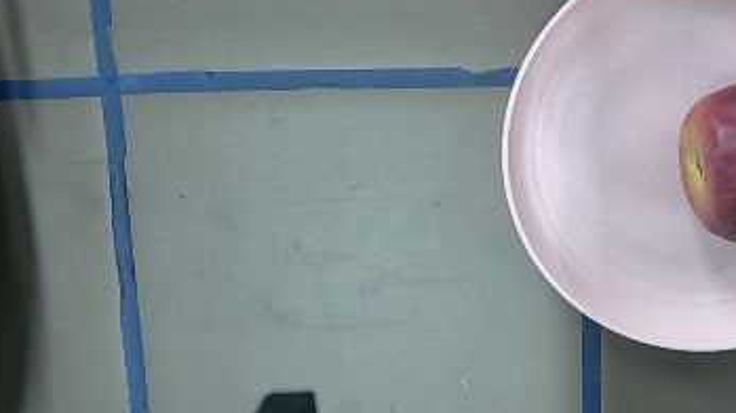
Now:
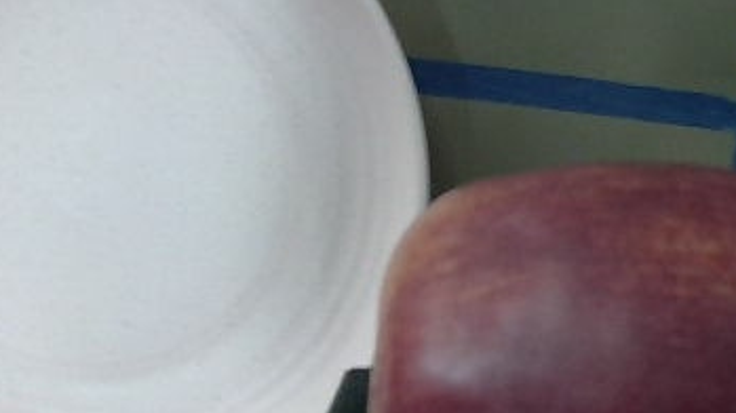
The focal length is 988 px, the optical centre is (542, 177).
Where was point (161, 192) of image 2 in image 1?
out of view
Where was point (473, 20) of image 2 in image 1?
out of view
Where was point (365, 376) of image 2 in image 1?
on the gripper
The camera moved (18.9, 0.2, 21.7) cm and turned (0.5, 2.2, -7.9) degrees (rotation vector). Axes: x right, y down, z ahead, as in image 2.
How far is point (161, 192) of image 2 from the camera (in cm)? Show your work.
Same point in image 1: out of view, so can't triangulate
Depth ≈ 28.0 cm
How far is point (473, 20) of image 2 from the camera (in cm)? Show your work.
Same point in image 1: out of view, so can't triangulate
Depth ≈ 27.8 cm
